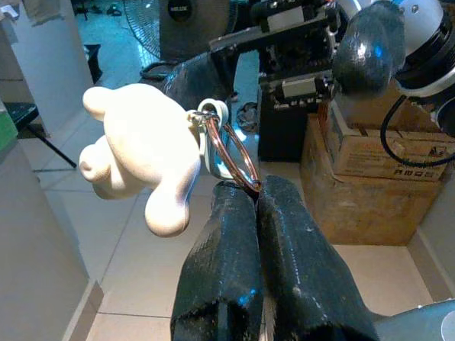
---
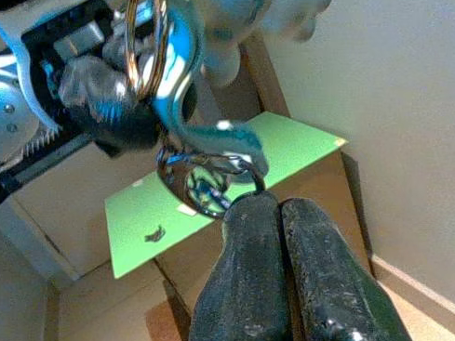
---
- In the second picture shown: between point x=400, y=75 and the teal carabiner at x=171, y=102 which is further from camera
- point x=400, y=75
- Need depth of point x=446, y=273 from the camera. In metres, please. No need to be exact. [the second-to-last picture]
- 0.92 m
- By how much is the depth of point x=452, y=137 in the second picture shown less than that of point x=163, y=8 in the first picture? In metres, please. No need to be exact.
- 0.47 m
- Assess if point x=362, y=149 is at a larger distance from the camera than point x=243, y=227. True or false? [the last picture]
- true
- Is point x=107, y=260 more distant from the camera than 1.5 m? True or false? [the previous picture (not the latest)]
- false
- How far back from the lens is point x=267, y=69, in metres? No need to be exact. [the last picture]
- 1.08 m
